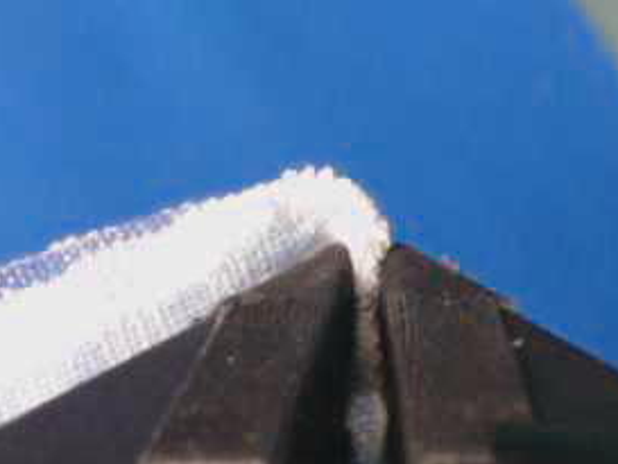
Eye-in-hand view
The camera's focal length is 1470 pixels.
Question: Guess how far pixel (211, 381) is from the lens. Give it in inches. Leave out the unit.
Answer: 4.1

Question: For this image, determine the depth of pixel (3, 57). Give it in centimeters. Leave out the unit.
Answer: 35.0

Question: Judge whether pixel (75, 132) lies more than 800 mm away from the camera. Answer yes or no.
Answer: no

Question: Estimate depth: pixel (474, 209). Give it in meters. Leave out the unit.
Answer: 0.340

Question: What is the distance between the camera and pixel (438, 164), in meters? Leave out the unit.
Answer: 0.346

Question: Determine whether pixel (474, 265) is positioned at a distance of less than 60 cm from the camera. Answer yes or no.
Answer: yes

